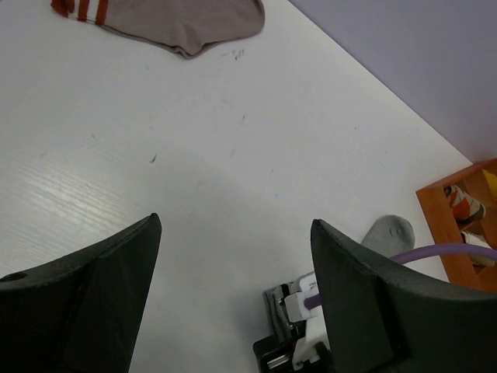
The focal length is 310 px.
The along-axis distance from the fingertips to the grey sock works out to 19 centimeters.
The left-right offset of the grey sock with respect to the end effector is 25 centimeters to the right.
